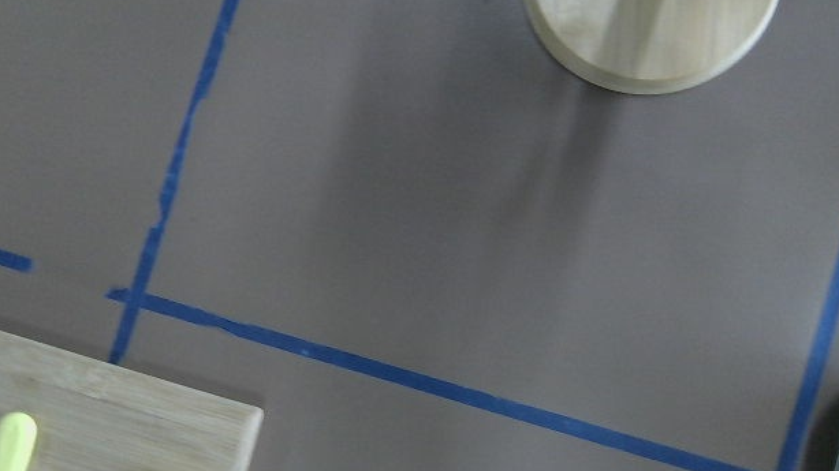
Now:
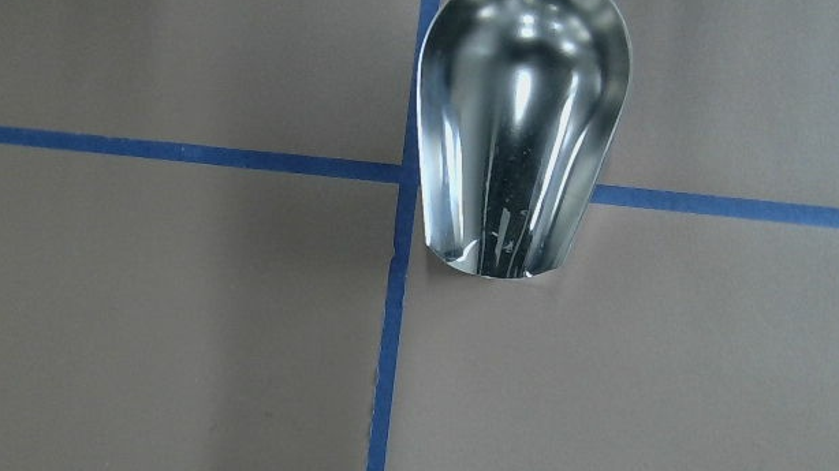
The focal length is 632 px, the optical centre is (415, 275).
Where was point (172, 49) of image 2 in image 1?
[572, 328]
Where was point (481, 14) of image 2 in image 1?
out of view
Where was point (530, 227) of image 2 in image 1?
out of view
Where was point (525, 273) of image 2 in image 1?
out of view
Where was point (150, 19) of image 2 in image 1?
[555, 296]
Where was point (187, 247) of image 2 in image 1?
out of view
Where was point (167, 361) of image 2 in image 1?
out of view
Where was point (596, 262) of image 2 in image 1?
out of view
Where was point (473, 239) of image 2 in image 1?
out of view
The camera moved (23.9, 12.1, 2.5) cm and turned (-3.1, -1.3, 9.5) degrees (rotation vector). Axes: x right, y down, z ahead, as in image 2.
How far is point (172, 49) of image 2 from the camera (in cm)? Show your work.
In image 1: (572, 328)
Lens distortion: small
Corrected for the turn = (572, 328) rotated by (3.1, 1.3, -9.5) degrees = (591, 266)
Parallax in x = 591 − 172 = 419 px
Pixels from centre = 591 − 415 = 176 px
Depth = (focal length × move right − pixels from centre × move ahead) ÷ parallax = (632 × 23.9 − 176 × 2.5) ÷ 419 = (15104.8 − 440) ÷ 419 = 14664.8 ÷ 419 = 35.0 cm
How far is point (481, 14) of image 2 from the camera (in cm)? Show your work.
In image 1: out of view, so can't triangulate
Depth by eye ≈ 29.2 cm
